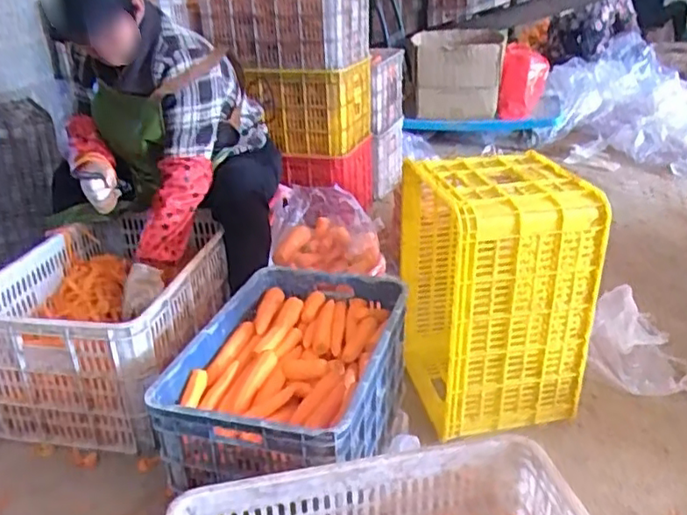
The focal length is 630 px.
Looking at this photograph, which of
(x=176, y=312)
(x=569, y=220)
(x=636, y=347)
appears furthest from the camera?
(x=636, y=347)

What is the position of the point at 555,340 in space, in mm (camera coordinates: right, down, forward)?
(424, 166, 1257)

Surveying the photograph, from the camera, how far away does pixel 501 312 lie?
1.198 meters

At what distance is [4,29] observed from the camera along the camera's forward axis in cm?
230.8

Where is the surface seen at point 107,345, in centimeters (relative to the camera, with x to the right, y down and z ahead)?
(-46.4, 17.3, 123.2)

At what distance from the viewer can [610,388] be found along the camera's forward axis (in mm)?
1485

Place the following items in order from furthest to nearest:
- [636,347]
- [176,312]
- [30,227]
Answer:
1. [30,227]
2. [636,347]
3. [176,312]

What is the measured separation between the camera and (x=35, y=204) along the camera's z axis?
2.025 meters

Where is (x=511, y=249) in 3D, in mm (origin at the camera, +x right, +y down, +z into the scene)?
(304, -15, 1138)

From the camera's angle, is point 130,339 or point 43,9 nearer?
point 130,339

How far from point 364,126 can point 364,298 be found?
3.454 ft

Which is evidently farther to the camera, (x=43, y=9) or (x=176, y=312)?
(x=43, y=9)

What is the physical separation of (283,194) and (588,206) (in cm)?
94.6

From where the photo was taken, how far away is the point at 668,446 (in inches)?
52.64

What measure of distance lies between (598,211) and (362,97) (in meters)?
1.203

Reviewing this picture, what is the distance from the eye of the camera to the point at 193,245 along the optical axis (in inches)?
66.94

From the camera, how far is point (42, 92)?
2237 millimetres

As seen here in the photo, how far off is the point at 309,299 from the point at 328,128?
903 mm

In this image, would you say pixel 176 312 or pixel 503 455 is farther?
pixel 176 312

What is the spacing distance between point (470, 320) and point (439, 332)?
1.393 ft

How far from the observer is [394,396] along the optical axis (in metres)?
1.453

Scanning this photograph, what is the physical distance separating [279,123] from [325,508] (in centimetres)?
147.7

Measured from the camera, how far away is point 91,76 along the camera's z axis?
163.7 centimetres
